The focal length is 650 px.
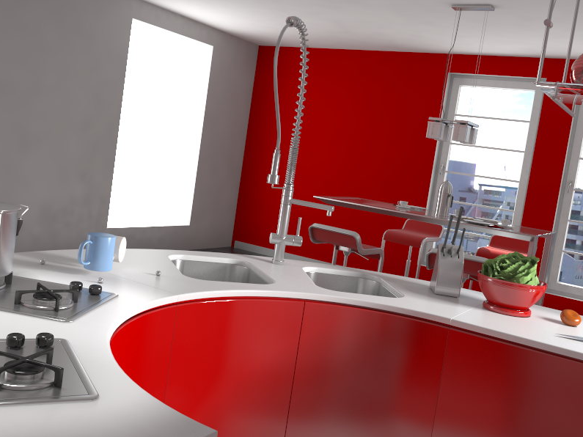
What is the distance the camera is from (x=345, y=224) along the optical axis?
761cm

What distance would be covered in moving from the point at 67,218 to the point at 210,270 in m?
4.04

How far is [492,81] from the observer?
6.84m

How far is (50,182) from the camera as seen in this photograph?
19.2 feet

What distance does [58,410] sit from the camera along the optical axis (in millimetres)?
978

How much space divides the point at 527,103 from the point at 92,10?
14.4 ft

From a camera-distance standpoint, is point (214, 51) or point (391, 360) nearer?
point (391, 360)

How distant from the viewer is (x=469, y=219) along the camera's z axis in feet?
15.8

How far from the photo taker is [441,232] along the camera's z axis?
6.02 m

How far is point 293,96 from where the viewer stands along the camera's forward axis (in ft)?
26.1

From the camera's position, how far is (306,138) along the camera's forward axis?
7.86m

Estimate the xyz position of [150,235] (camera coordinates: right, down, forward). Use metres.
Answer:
(-1.54, 0.19, 7.10)

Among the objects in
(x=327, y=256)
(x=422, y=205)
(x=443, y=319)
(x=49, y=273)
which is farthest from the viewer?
(x=327, y=256)

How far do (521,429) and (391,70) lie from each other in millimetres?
5866

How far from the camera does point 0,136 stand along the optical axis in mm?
5326

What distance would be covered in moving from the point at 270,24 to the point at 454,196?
106 inches

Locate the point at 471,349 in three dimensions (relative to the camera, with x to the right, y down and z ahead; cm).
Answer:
(54, 39, 198)

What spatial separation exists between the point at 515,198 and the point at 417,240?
160 cm

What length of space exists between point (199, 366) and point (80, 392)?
0.89 metres

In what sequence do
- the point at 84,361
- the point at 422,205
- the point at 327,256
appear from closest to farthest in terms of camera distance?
1. the point at 84,361
2. the point at 422,205
3. the point at 327,256

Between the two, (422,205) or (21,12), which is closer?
(21,12)

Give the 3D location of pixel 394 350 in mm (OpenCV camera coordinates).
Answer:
(326, 420, 2083)

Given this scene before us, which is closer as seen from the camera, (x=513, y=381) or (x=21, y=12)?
(x=513, y=381)
